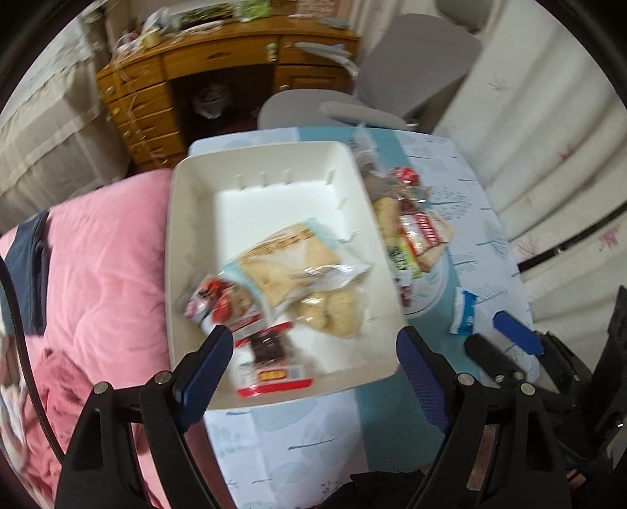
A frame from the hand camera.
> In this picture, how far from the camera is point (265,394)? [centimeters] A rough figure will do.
23 cm.
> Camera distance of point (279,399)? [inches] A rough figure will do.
8 in.
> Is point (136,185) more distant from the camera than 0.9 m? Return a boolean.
False
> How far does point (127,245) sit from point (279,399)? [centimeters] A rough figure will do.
49 cm.
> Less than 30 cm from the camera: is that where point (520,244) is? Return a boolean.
False
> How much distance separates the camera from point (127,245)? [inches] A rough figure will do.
17 in.
